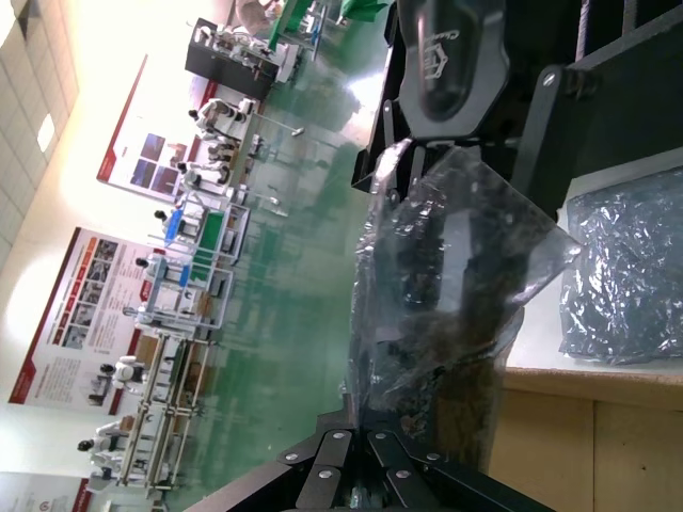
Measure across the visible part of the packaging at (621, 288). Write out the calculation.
Physical span ≈ 17.5 cm
Endpoints: (621, 184), (621, 364)
Span in the image = 364 − 184 = 180 px
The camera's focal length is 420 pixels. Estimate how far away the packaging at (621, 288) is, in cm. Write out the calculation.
Distance from the camera = focal length × physical span ÷ span in the image = 420 × 17.5 ÷ 180 = 40.8 cm
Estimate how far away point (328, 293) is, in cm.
306.6
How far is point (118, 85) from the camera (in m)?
6.701
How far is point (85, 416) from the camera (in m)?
5.972
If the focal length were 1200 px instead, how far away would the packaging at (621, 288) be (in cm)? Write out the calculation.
Distance from the camera = focal length × physical span ÷ span in the image = 1200 × 17.5 ÷ 180 = 116.7 cm
